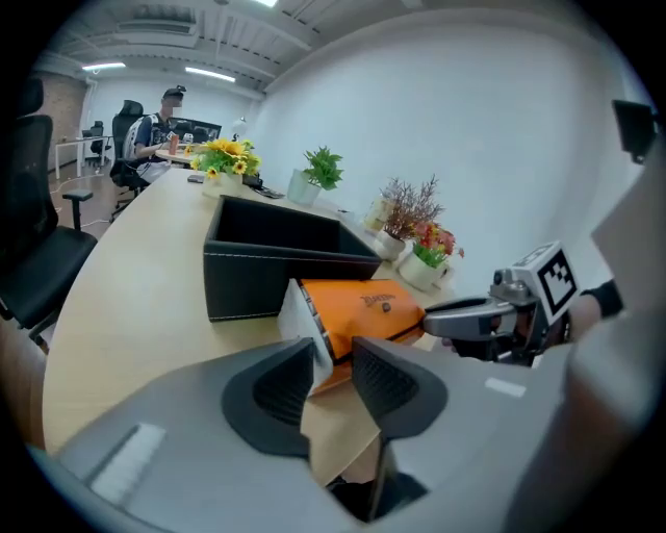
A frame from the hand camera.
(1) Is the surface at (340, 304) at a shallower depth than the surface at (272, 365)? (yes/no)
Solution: no
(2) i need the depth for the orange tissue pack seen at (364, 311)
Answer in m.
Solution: 0.136
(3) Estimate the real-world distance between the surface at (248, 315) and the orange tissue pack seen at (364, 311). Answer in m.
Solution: 0.122
